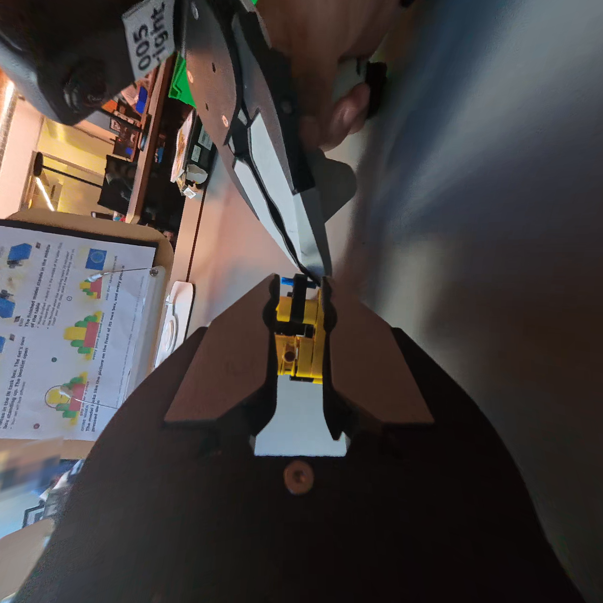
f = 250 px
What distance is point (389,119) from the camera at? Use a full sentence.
In camera coordinates, point (389,119) has a depth of 178 millimeters.
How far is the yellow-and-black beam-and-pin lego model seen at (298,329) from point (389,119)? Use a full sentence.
The Euclidean distance from the yellow-and-black beam-and-pin lego model seen at (298,329) to point (389,119) measures 161 millimeters.
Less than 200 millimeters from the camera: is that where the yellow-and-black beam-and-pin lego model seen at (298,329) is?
yes
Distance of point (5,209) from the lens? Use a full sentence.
The camera is separated from point (5,209) by 4761 millimeters.
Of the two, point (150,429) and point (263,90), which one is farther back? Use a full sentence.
Ranking point (150,429) and point (263,90) by depth, the farther comes out as point (263,90).
